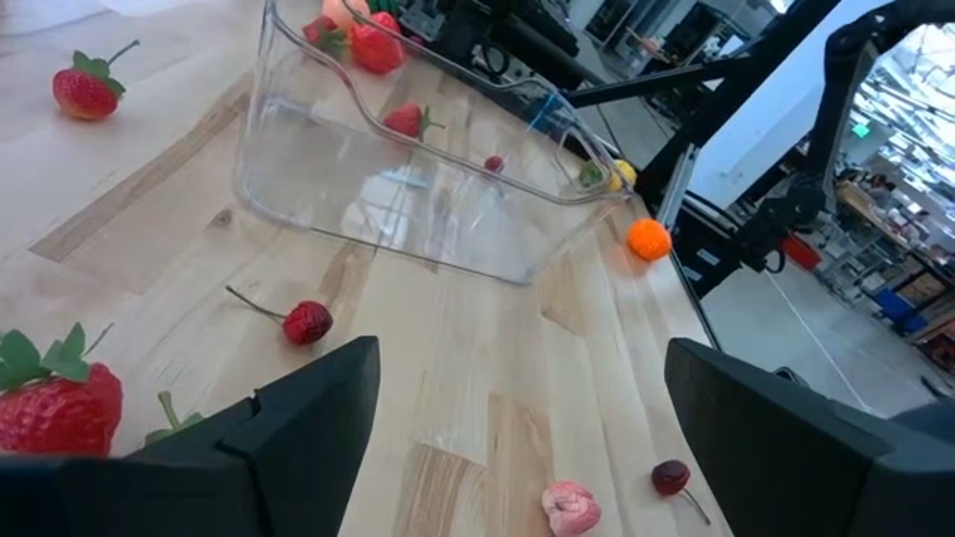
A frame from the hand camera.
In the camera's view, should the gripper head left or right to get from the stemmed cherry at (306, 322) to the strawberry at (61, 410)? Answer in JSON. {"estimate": "left"}
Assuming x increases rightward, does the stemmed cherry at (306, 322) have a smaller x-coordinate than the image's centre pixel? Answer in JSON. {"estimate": "yes"}
